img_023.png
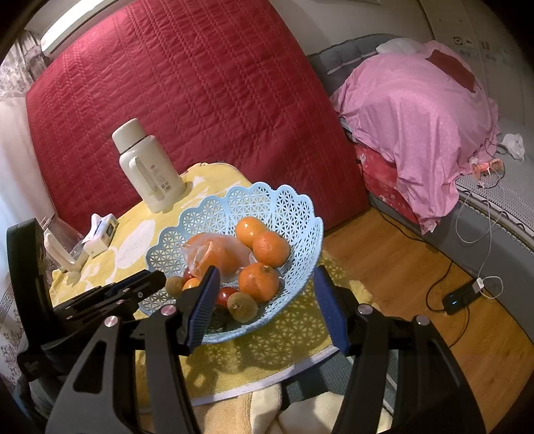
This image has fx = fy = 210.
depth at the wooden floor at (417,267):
78 cm
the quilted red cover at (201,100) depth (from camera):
86 cm
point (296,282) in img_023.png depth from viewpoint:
18 cm
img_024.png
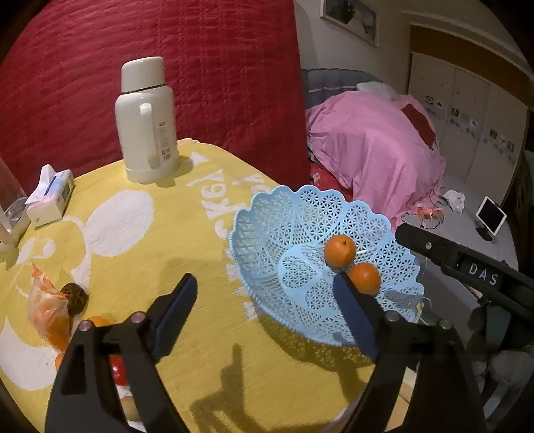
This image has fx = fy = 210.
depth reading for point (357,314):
8 cm
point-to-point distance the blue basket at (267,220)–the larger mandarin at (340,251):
9 cm
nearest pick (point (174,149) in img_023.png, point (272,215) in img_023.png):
Point (272,215) in img_023.png
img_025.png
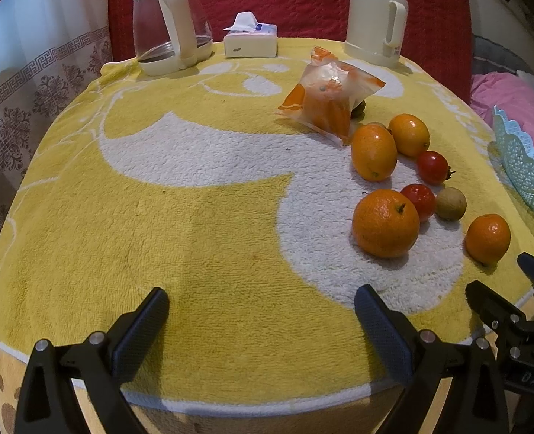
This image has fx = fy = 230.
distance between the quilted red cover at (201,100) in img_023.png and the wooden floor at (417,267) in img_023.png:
134 cm
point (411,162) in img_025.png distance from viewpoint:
17 cm
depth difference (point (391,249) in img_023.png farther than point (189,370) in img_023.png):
78 cm
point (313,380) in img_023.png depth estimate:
12 cm
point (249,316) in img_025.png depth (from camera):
10 cm
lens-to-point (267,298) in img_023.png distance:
18 cm
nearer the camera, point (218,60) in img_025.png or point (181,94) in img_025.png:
Point (181,94) in img_025.png
